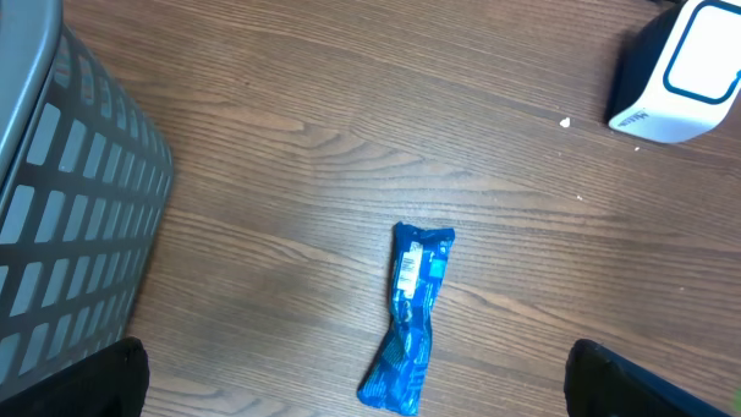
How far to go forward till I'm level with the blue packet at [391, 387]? 20.2 centimeters
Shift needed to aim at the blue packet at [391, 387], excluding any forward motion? right: 3.9 centimeters, then down: 24.0 centimeters
